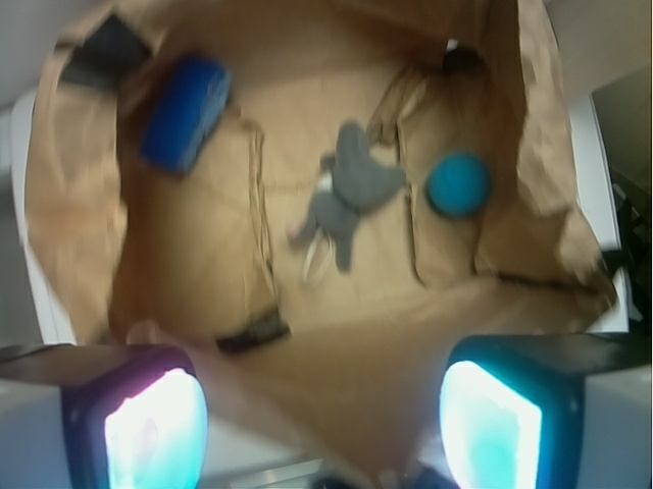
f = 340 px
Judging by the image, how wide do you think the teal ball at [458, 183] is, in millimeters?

roughly 39mm

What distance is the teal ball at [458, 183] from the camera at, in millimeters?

215mm or so.

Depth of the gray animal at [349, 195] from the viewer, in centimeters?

The camera is 20.4cm from the gray animal at [349, 195].

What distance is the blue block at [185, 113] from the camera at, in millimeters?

The depth is 201mm.

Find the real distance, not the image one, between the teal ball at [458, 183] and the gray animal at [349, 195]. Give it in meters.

I get 0.074m.

